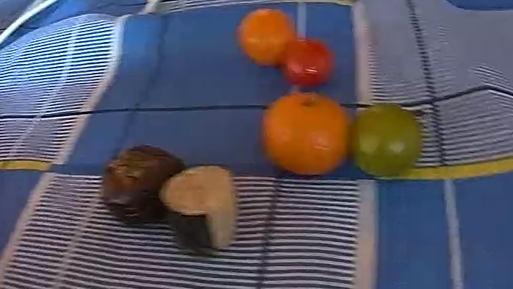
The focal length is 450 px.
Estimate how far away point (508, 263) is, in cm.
15.2
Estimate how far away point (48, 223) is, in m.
0.22
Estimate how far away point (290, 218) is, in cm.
19.4
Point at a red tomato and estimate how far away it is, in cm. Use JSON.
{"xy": [309, 62], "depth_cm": 23.5}
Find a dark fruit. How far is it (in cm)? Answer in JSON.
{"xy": [140, 180], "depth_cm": 20.0}
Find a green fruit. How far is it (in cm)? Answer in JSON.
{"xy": [386, 140], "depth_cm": 18.1}
